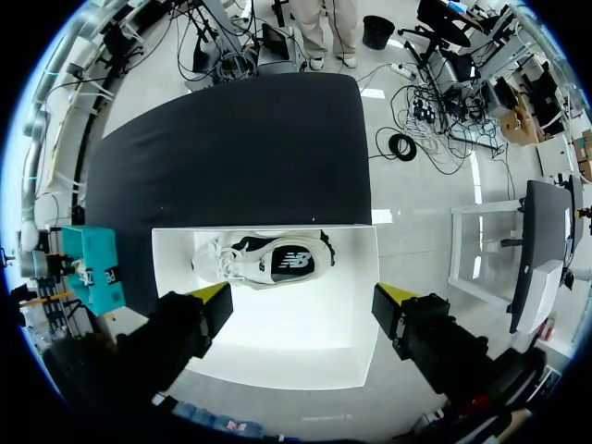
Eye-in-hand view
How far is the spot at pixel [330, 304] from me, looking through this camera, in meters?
0.386 meters or so.
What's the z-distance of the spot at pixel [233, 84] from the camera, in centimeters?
Depth: 42.0 centimeters.
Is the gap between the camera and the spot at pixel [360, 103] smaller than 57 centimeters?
yes
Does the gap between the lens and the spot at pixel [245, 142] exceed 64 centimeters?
no
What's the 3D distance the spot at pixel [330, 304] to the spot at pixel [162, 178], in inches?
I get 21.1 inches.
